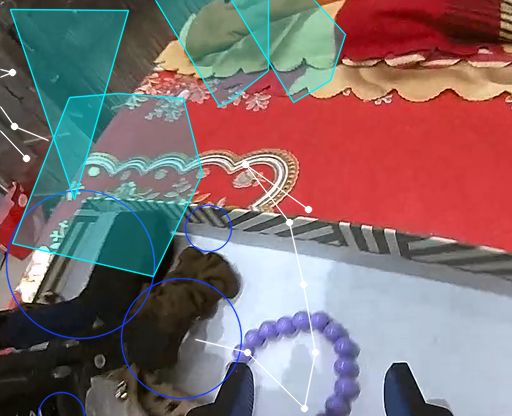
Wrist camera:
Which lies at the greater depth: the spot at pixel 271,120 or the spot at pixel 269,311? the spot at pixel 271,120
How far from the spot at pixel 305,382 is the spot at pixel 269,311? approximately 44mm
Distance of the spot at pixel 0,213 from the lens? approximately 2110mm
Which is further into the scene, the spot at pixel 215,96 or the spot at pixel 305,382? the spot at pixel 215,96
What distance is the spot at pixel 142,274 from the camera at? approximately 228mm
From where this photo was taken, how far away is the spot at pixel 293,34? approximately 319mm
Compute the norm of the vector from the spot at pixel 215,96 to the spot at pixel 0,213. approximately 2369mm
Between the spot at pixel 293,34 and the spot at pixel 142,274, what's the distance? approximately 234mm
